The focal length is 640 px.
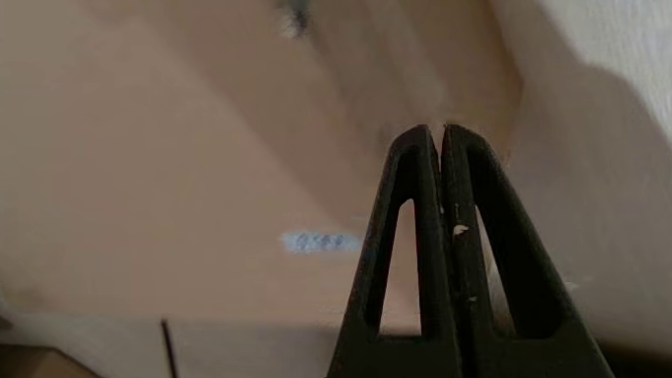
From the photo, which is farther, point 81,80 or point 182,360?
point 182,360

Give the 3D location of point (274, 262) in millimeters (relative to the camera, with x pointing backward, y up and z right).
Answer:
(-261, -29, -24)

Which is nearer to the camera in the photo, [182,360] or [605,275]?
[605,275]

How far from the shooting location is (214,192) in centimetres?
24.5

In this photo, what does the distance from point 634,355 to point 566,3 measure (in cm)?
37.8

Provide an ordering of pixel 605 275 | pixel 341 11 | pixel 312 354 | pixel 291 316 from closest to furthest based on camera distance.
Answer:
pixel 341 11 < pixel 291 316 < pixel 605 275 < pixel 312 354

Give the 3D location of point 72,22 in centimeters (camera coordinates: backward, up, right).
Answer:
(-20.8, 5.4, -8.4)

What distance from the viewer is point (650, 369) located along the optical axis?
561mm

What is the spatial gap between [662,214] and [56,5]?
1.209 feet

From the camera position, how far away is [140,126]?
23.4cm

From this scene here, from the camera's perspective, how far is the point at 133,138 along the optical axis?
0.790 feet

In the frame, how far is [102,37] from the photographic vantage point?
0.208 m

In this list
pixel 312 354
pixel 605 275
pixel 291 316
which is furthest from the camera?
pixel 312 354

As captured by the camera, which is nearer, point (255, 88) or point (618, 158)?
point (255, 88)

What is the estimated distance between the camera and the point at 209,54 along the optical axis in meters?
0.197

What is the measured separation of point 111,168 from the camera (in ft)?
0.857

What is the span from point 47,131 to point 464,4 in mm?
189

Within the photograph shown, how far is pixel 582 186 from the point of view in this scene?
40.5cm

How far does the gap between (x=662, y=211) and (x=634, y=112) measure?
91mm

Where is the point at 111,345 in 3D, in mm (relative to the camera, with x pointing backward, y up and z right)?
(-1096, -260, -372)

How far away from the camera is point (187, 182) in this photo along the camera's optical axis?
24.7cm

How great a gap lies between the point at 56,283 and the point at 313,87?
25.7cm

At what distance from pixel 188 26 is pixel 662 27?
0.762 ft
